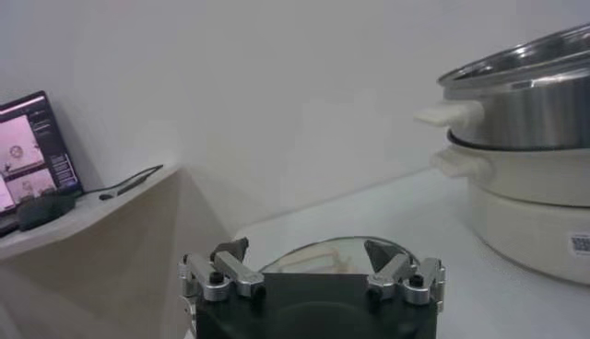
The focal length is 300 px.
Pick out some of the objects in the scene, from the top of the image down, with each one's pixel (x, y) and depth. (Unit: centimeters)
1. white electric steamer pot: [516, 119]; 26.3 cm
2. laptop: [35, 158]; 72.7 cm

